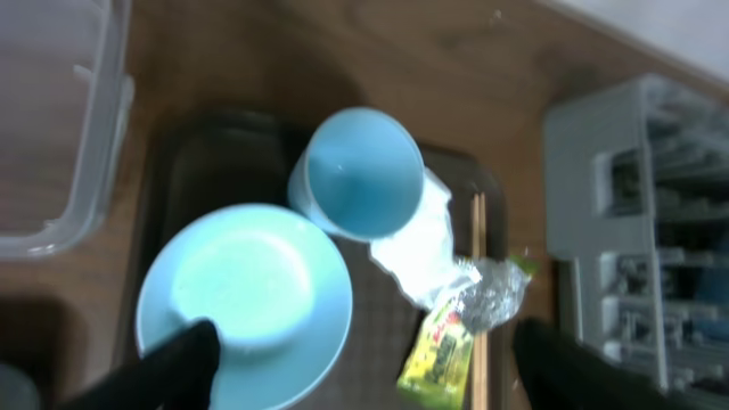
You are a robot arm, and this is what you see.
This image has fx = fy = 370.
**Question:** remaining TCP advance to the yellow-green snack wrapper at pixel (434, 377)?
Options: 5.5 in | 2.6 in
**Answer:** 5.5 in

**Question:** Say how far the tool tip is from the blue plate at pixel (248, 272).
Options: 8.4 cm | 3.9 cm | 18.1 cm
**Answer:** 18.1 cm

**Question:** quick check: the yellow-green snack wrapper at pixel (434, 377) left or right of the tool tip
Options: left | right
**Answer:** right

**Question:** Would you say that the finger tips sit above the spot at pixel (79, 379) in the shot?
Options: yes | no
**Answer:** yes

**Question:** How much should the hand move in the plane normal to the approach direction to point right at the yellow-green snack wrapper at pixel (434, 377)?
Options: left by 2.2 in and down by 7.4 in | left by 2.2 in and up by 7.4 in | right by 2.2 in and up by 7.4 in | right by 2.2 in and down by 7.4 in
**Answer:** right by 2.2 in and down by 7.4 in

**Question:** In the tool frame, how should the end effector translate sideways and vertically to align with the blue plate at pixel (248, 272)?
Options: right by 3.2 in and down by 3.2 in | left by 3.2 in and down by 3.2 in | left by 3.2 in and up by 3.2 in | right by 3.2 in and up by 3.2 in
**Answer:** left by 3.2 in and down by 3.2 in

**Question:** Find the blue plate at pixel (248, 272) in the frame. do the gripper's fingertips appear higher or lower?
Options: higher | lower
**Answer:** lower

